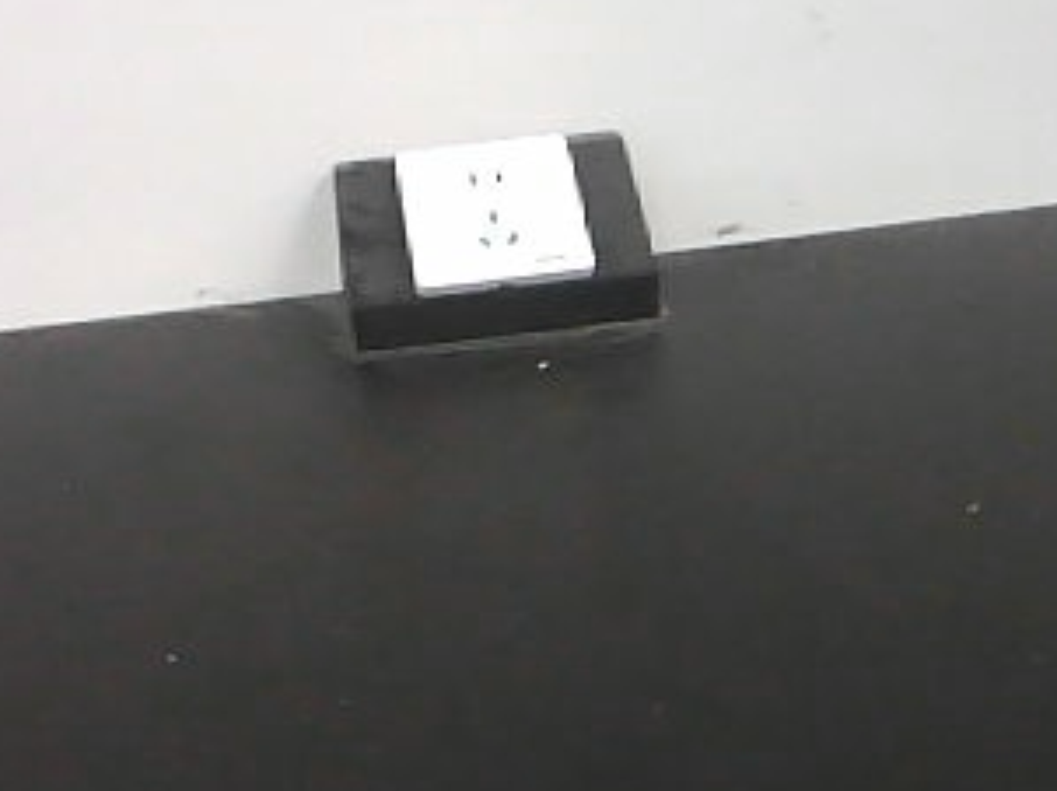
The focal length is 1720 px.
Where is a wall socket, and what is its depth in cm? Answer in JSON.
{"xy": [495, 208], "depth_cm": 82.9}
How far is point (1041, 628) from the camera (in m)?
0.552
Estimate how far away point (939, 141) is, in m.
0.885
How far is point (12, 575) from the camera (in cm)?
65.5
